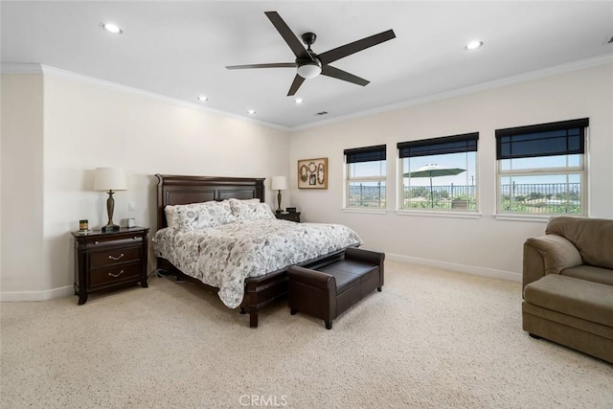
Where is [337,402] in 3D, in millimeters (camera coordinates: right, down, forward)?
(195, 1242, 1620)

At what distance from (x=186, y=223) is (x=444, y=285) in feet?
12.2

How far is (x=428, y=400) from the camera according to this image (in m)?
1.63

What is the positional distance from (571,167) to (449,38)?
2406 millimetres

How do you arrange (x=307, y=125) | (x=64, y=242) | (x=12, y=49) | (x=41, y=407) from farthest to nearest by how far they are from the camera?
1. (x=307, y=125)
2. (x=64, y=242)
3. (x=12, y=49)
4. (x=41, y=407)

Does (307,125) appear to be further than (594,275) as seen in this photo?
Yes

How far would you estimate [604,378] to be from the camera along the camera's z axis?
1802 mm

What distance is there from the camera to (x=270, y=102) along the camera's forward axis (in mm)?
4512

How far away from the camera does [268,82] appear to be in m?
3.70

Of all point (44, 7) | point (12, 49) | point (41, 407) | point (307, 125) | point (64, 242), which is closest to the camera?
point (41, 407)

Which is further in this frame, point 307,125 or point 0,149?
point 307,125

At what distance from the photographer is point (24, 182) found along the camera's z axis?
3.15 metres

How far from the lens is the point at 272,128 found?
19.7 ft

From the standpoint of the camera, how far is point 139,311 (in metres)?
2.86

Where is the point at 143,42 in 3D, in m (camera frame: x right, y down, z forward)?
(-1.70, -1.69, 2.69)

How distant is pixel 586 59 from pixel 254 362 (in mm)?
4925

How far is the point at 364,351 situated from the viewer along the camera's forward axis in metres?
2.13

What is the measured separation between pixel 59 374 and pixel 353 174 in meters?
4.91

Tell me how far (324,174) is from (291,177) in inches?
39.6

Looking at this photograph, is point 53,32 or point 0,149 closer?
point 53,32

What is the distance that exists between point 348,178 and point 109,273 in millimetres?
4313

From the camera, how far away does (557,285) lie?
7.31 ft

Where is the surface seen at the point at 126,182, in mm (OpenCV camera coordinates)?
(-2667, -327, 3840)
